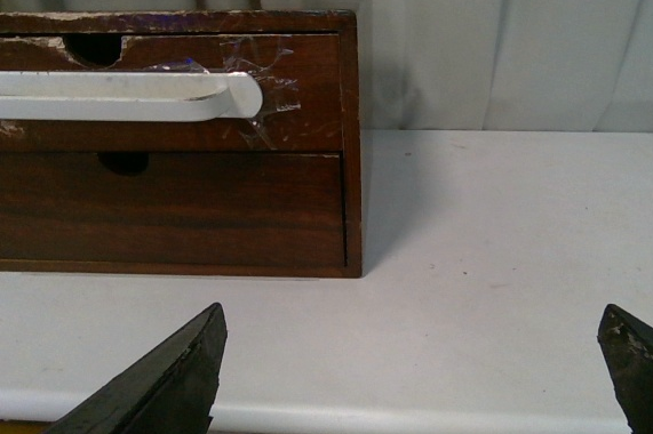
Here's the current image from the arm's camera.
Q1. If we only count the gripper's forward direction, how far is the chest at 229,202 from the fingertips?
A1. Approximately 23 cm.

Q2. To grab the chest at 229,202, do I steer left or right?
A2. For the chest at 229,202, it's left.

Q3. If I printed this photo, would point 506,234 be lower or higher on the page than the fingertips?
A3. Point 506,234 is higher in the photo.

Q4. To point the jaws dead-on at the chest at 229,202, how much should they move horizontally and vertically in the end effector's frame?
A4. The alignment correction needed for the chest at 229,202 in the end effector's frame is 11 cm to the left and 10 cm down.

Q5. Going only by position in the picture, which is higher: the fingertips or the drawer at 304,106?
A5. In the picture, the drawer at 304,106 appears higher than the fingertips.

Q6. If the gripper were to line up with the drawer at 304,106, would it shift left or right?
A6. Looks like left.

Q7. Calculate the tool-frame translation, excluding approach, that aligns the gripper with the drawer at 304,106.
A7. Go 5 cm to the left and 2 cm down.

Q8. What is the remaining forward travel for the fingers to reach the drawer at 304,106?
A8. Approx. 23 cm.

